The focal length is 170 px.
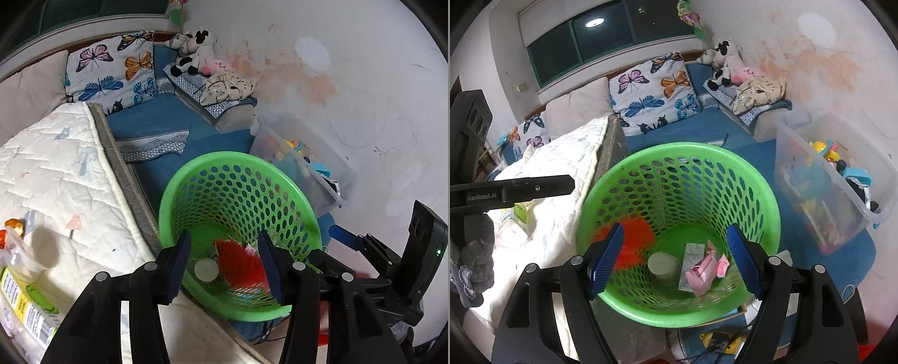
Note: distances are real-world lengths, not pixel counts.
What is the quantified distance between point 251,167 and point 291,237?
0.528 ft

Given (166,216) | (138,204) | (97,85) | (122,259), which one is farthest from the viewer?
(97,85)

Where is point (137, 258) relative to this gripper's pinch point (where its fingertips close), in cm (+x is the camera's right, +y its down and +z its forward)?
(-9.3, 3.9, 3.1)

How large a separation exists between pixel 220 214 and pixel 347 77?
2.494 ft

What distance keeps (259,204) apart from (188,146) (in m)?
0.481

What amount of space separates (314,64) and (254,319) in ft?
2.966

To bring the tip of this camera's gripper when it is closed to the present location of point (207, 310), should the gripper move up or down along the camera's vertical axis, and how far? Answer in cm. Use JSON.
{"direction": "down", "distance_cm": 9.5}

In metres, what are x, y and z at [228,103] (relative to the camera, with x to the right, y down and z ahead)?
(0.022, -0.426, 0.768)

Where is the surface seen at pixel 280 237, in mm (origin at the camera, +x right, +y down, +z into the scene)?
(124, 102, 347)

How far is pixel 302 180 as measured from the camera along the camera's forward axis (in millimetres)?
536

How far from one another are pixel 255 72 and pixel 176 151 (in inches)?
24.92

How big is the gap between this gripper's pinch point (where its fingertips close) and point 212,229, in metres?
0.331

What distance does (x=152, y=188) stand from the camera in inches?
22.11

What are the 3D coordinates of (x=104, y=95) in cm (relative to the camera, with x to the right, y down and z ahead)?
(-64.6, -51.6, 66.5)

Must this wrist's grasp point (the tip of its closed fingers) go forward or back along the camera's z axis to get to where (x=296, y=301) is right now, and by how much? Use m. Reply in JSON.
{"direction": "back", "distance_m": 0.077}

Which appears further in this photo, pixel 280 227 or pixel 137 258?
pixel 280 227

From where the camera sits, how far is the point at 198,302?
15.7cm

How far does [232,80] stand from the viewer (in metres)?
0.781

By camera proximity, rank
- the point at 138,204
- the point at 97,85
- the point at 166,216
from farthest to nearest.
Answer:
the point at 97,85 → the point at 138,204 → the point at 166,216

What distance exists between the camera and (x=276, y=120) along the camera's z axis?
0.693m

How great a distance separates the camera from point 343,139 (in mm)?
617

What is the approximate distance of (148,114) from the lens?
819mm

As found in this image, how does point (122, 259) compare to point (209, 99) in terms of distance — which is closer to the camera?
point (122, 259)

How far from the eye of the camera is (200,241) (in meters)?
0.422

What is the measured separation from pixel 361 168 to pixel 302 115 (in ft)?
1.241

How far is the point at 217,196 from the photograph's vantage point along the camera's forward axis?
37.1cm
